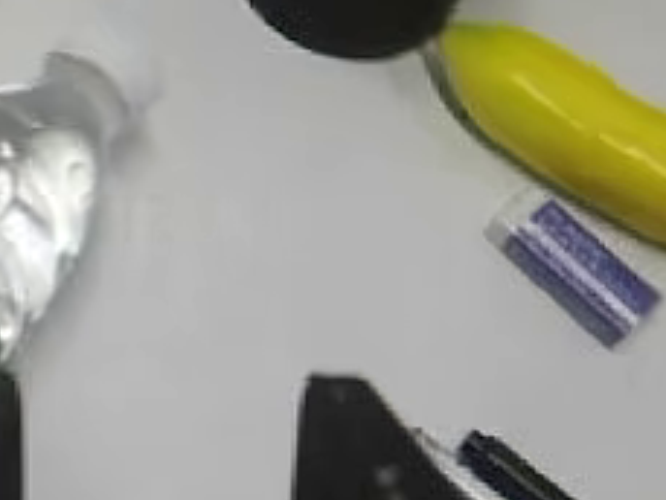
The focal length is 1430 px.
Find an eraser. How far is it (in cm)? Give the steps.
Location: (536, 234)
Edge pixels: (507, 207), (637, 323)
Apparent size = √((637 − 507)² + (323 − 207)²) = 174 px
Real size ≈ 4.9 cm
Depth = focal length × real size / apparent size = 1430 × 4.9 / 174 = 40.3 cm
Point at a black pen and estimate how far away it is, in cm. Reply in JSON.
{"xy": [490, 460], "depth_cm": 38.8}
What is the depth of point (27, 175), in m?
0.37
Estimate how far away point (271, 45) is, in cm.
47.0
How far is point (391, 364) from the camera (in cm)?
41.0
